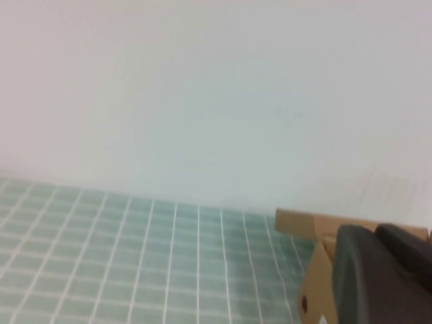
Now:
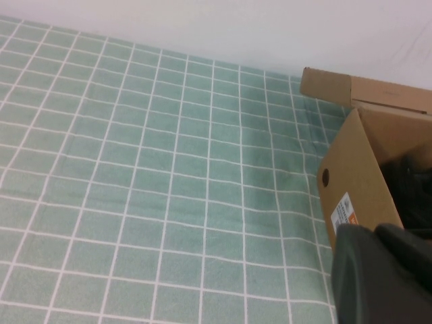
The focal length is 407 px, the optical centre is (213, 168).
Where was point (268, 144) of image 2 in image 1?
[251, 277]
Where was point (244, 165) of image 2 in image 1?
[230, 297]
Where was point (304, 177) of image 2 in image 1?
[286, 305]
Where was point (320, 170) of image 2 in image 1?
[299, 297]
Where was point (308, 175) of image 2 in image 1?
[290, 303]
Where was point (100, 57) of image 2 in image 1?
[101, 211]
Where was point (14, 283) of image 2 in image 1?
out of view
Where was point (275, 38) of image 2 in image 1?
[249, 185]
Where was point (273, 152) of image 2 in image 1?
[256, 285]
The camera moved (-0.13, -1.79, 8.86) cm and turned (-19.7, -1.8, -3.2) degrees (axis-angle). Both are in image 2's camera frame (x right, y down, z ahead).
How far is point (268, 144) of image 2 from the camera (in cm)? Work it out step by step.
Match in image 1: (251, 277)
Lens distortion: small
Corrected for the turn = (251, 277) rotated by (19.7, 1.8, 3.2) degrees = (261, 137)
Disparity in x = 261 - 268 = -7 px, too small to triangulate
Depth ≈ 59.5 cm
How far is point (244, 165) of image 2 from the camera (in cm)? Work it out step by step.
Match in image 1: (230, 297)
Lens distortion: small
Corrected for the turn = (230, 297) rotated by (19.7, 1.8, 3.2) degrees = (239, 154)
Disparity in y = 154 - 165 = -11 px
Pixels from centre = 154 - 168 = -14 px
Depth = (focal length × move down - pixels from centre × move ahead) / disparity = (407 × (-1.79) - (-14) × 8.86) / (-11) = (-728.53 - (-124.04)) / (-11) = -604.49 / (-11) = 55.0 cm
